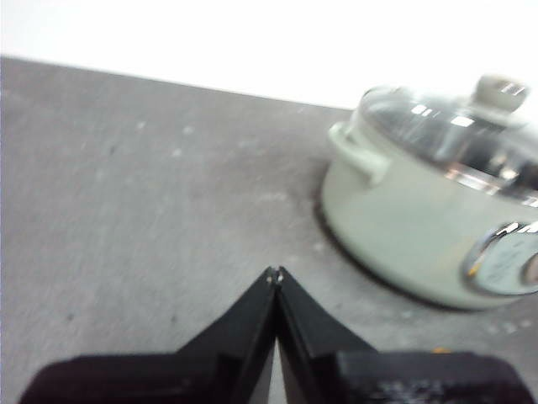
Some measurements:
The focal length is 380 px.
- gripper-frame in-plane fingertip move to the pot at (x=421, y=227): Right 12.3 centimeters, then down 6.0 centimeters
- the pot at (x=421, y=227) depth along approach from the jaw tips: 17.8 centimeters
